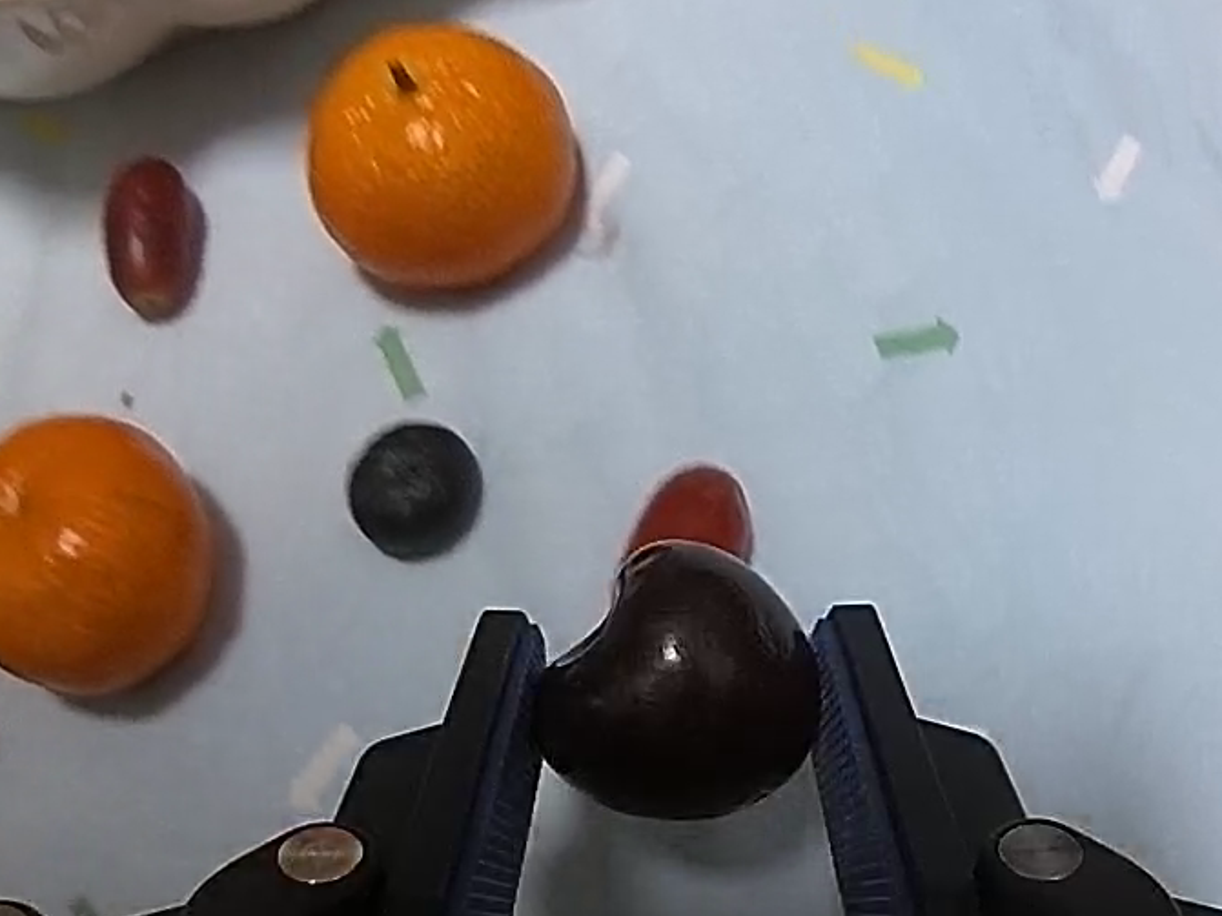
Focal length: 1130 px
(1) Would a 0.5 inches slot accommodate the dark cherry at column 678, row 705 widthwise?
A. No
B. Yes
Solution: A.
